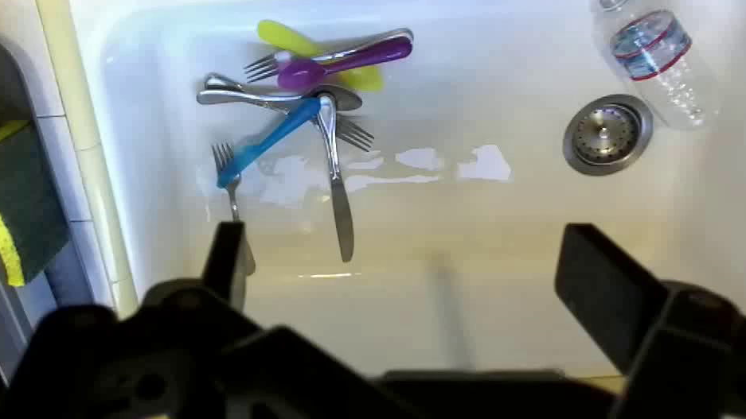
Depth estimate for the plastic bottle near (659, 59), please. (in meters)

0.640 meters

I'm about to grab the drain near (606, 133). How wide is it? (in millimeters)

107 millimeters

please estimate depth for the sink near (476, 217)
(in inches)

30.6 inches

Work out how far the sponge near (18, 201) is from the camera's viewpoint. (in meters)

0.474 meters

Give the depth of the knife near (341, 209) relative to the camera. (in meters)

0.768 meters

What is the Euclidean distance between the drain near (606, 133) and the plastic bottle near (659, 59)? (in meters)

0.110 meters

